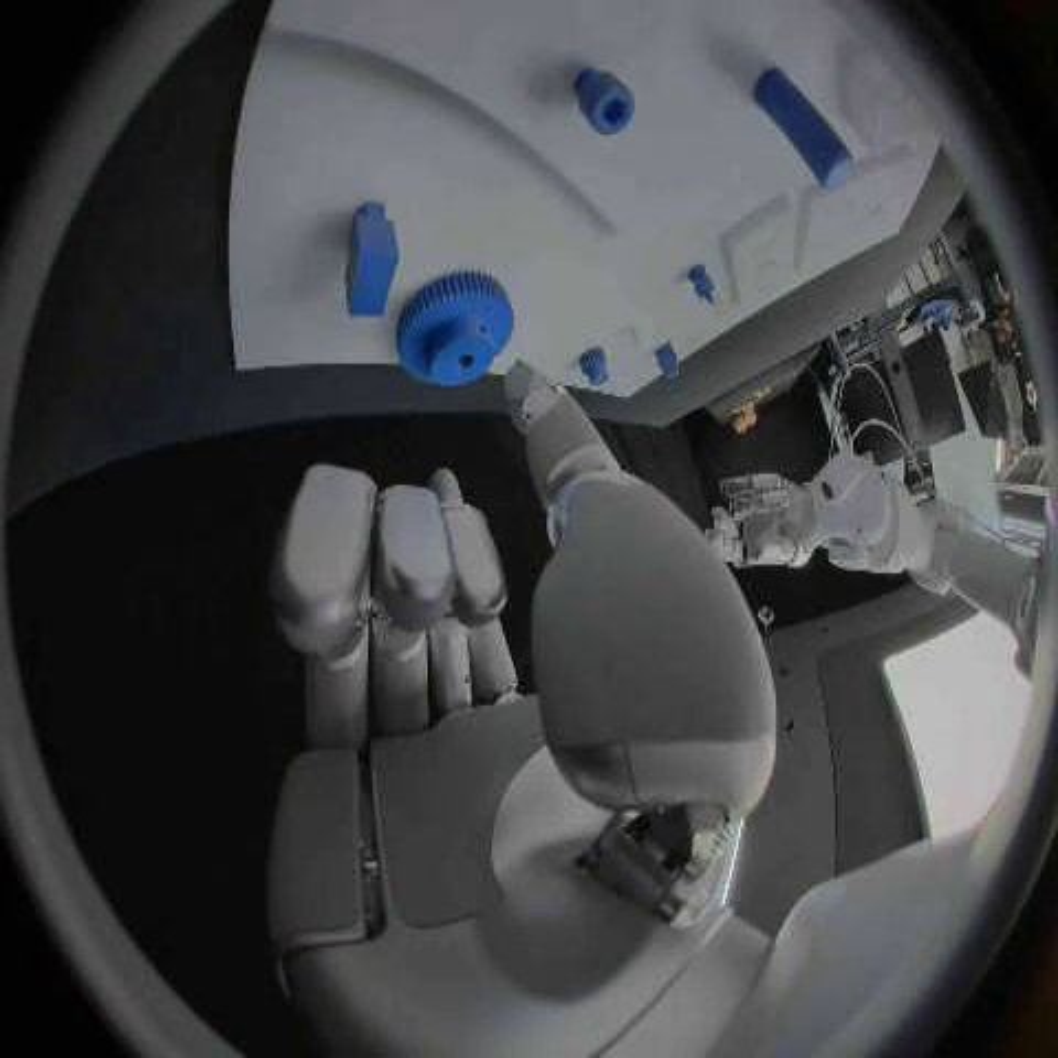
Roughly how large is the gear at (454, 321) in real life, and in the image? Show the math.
Real span: about 4.7 cm
Edge pixels: (454, 274), (454, 386)
Apparent span = 386 - 274 = 112 px
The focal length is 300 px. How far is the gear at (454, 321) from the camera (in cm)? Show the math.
Distance from the camera = focal length * real span / apparent span = 300 * 4.7 / 112 = 12.6 cm
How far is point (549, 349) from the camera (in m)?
0.202
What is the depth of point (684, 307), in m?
0.197
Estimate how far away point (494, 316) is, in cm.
13.1
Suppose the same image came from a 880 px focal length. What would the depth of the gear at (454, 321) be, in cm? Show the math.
Distance from the camera = focal length * real span / apparent span = 880 * 4.7 / 112 = 36.9 cm
